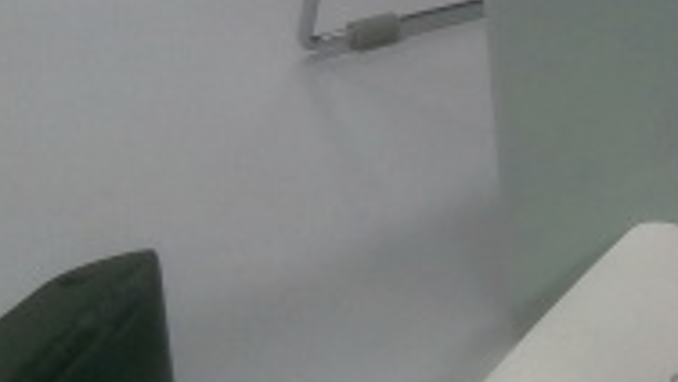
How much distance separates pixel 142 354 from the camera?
0.274 feet

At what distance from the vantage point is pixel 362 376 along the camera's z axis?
18.8 centimetres

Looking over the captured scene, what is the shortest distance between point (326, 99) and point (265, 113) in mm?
22

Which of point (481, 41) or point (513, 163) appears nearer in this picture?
point (513, 163)

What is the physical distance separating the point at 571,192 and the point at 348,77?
121 millimetres

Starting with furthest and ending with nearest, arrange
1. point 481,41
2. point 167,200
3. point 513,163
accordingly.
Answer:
point 481,41 > point 167,200 > point 513,163

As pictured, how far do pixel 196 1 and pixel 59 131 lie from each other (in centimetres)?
9.1

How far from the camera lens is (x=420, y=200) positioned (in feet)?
0.779

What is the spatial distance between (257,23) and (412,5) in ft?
0.212

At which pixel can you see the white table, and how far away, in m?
(34,88), 0.275 m

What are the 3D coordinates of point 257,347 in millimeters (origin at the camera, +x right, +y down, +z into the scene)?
(-19, 39, 195)

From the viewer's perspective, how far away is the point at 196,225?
0.228m

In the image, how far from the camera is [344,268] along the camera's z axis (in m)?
0.216

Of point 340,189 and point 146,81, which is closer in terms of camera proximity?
point 340,189

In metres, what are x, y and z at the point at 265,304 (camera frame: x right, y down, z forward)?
(-0.018, 0.030, 0.206)

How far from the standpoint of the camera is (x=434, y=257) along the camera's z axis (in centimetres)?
21.9

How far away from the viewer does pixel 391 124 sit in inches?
10.48

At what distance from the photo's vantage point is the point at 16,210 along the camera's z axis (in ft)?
0.757
